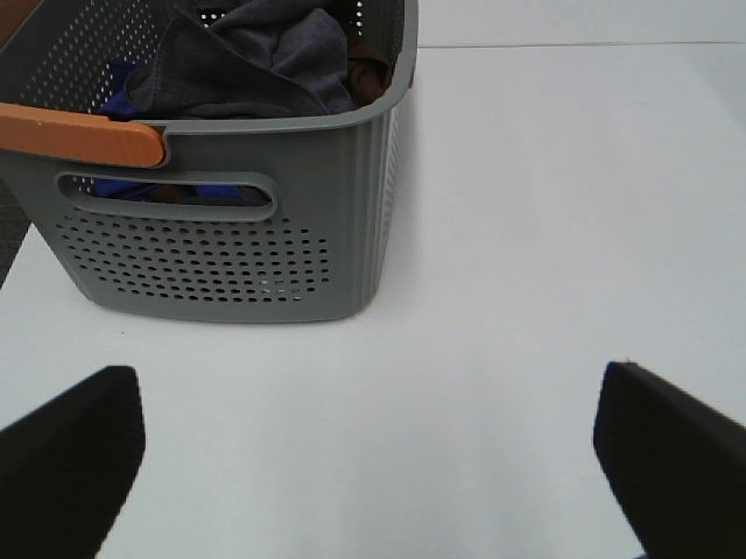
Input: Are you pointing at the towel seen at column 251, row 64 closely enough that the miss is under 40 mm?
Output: No.
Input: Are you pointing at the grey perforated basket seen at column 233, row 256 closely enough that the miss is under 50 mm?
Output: No.
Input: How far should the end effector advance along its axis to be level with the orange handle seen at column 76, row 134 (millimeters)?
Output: 183 mm.
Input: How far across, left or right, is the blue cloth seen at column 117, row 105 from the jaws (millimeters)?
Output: Left: 202 mm.
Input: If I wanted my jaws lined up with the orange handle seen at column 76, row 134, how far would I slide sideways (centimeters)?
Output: Left: 14.0 cm.
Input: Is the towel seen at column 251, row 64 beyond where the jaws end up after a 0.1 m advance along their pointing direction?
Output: Yes.
